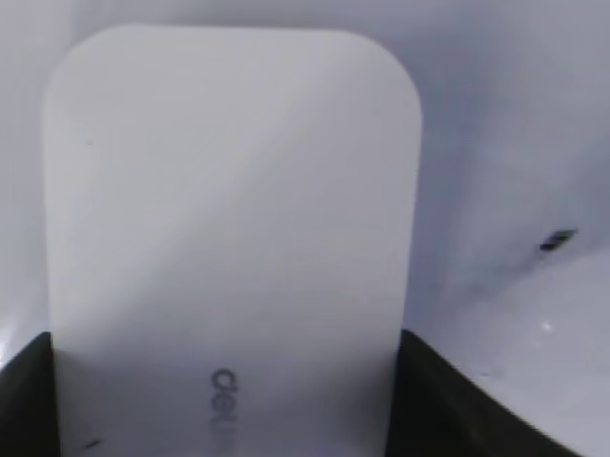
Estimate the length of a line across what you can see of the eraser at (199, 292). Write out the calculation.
Actual size ~ 6.1 cm
Opposite edges: (48, 292), (404, 292)
Size in the image = 404 - 48 = 356 px
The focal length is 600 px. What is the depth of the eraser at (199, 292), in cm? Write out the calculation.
Depth = focal length * actual size / size in the image = 600 * 6.1 / 356 = 10.3 cm
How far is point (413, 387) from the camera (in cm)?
9.7
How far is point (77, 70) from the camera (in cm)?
9.4
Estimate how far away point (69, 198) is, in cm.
9.9
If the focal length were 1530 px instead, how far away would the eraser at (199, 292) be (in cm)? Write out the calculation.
Depth = focal length * actual size / size in the image = 1530 * 6.1 / 356 = 26.2 cm
